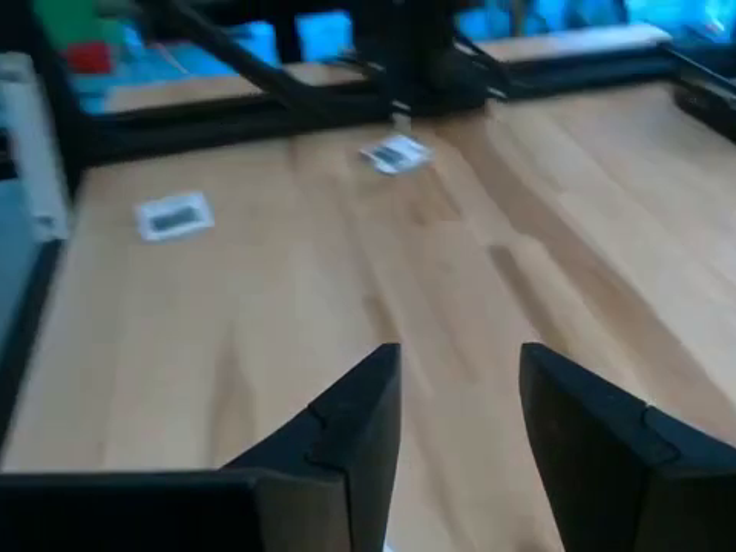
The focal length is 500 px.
Question: Less than 80 millimetres from the camera: is that where the surface at (641, 436) is? Return a boolean.
Answer: true

Question: Less than 220 millimetres from the camera: is that where the surface at (607, 112) is? Return a boolean.
Answer: false

Question: Less than 200 millimetres from the camera: is that where the surface at (101, 419) is? Return a boolean.
Answer: false

Question: Less than 60 millimetres from the camera: is that where the surface at (542, 451) is? Return a boolean.
Answer: false

Question: Less than 500 millimetres from the camera: is that where the surface at (437, 385) is? Return a boolean.
Answer: true

Question: Less than 800 millimetres from the camera: is that where the surface at (713, 328) is? Return a boolean.
Answer: true

Question: Estimate how far from the lens the surface at (149, 203) is. Reply in plain English.
Answer: From the lens, the surface at (149, 203) is about 448 millimetres away.

Question: What's the distance between the surface at (101, 419) and the surface at (149, 203)? Reply in plain English.
Answer: Between the surface at (101, 419) and the surface at (149, 203), the distance is 211 millimetres.

